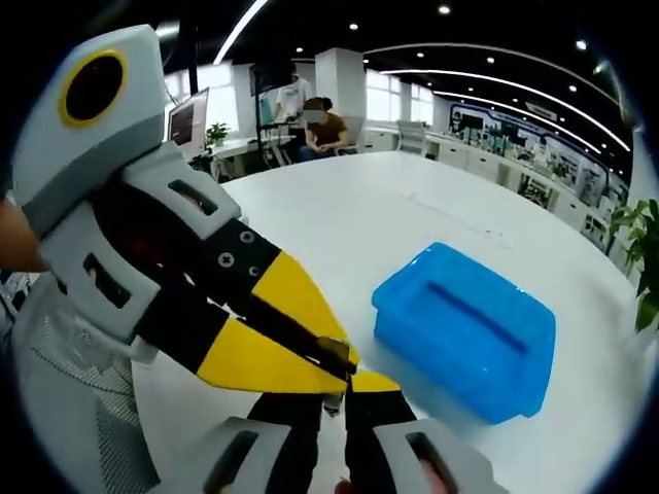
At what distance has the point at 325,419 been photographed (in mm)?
133

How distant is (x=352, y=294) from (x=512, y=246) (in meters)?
0.344

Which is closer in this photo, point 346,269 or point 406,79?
point 346,269

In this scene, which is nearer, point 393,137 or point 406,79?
point 393,137

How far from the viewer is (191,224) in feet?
0.203

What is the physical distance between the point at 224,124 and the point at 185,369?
11.467ft

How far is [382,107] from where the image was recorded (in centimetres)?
396.3

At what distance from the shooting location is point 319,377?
0.060 meters

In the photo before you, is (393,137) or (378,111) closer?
(393,137)

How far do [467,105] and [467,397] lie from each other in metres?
6.558

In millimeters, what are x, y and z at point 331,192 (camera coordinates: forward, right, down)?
(485, -4, -154)

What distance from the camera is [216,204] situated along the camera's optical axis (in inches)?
2.85

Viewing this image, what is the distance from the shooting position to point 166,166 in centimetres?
6.4

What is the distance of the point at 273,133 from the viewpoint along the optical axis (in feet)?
6.417

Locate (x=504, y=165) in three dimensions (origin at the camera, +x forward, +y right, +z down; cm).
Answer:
(168.9, 190.8, -105.8)

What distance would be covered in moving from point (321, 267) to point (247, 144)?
212.5 cm

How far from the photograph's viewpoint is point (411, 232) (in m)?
0.346

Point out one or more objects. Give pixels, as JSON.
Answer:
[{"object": "slim metal tweezers", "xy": [332, 404]}]
